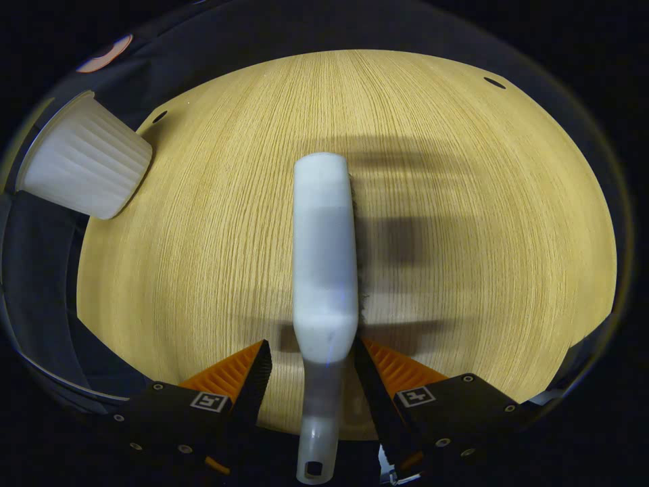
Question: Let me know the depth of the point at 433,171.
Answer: 14.0 cm

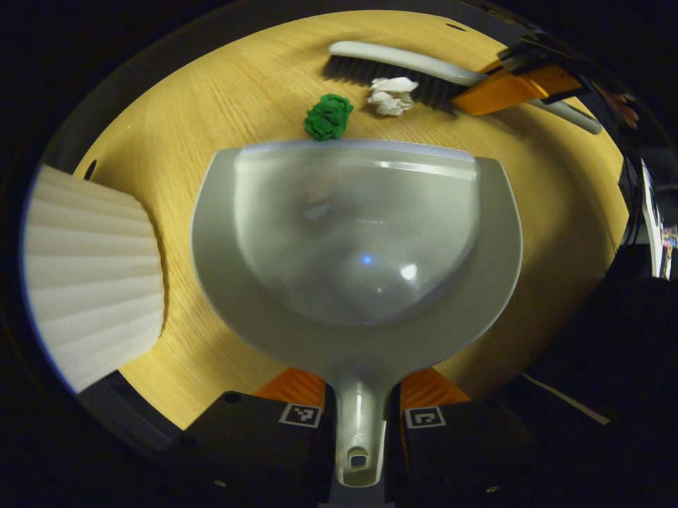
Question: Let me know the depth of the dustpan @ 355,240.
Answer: 14.5 cm

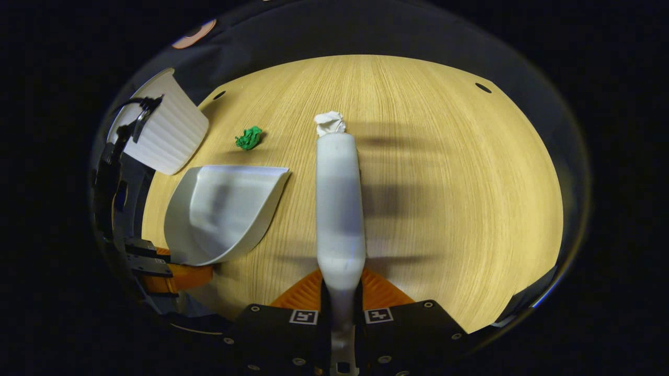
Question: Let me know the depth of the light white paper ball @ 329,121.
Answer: 19.2 cm

